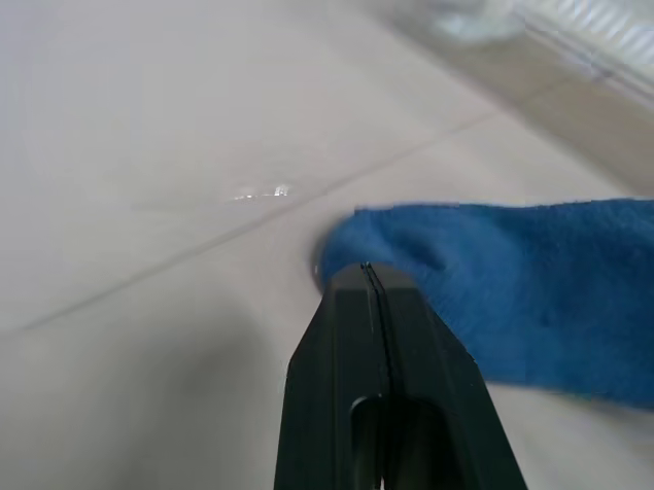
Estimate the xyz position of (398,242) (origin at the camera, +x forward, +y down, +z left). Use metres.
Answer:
(0.148, -0.001, -0.026)

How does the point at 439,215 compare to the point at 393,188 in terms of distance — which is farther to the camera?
the point at 393,188

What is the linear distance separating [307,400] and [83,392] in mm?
80

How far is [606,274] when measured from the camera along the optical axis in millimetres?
141

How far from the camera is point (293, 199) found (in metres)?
0.185

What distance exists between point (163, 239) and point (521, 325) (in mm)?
134

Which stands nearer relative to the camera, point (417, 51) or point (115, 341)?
point (115, 341)

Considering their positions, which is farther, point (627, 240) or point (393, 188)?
point (393, 188)

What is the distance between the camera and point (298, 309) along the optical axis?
144mm

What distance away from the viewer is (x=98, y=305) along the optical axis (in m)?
0.124

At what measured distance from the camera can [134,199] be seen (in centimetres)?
15.7

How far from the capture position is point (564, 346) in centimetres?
14.1

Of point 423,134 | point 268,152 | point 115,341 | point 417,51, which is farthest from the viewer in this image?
point 417,51

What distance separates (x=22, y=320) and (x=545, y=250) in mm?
174

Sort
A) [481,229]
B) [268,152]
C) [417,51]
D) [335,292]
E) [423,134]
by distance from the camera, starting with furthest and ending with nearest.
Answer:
1. [417,51]
2. [423,134]
3. [268,152]
4. [481,229]
5. [335,292]

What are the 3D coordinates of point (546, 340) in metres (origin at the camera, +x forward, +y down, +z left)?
(0.142, 0.034, -0.078)

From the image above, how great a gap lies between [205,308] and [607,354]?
13.9cm

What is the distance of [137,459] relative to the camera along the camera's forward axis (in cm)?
9.7

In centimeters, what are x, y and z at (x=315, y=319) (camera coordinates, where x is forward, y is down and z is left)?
(7.4, 1.4, 0.2)

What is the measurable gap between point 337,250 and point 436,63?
287 mm

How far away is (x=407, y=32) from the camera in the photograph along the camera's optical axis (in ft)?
1.313

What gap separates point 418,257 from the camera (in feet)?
0.477
